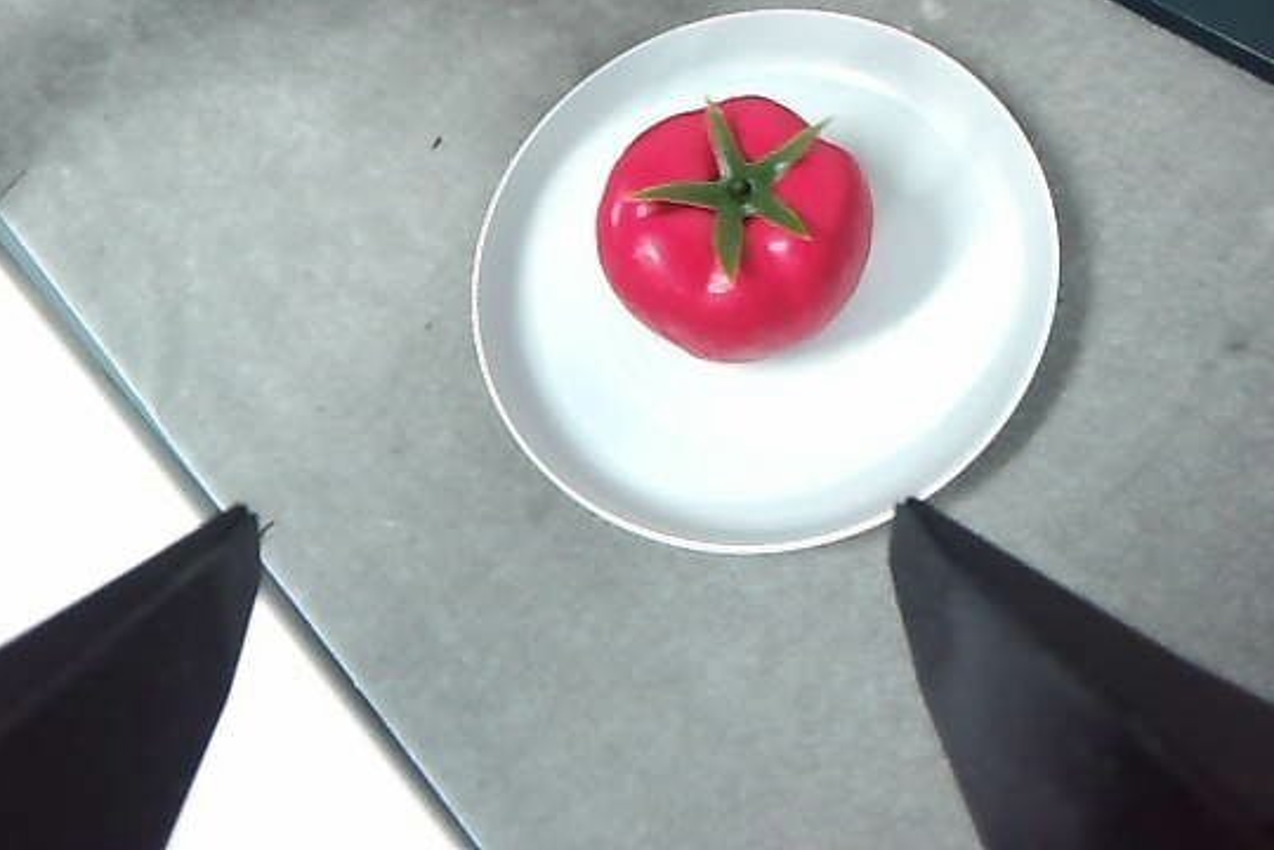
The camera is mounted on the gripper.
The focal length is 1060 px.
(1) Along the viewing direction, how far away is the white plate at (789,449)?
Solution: The depth at the white plate at (789,449) is 329 millimeters.
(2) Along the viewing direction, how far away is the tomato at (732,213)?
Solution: The depth at the tomato at (732,213) is 295 millimeters.
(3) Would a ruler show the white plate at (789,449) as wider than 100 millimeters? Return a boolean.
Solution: true
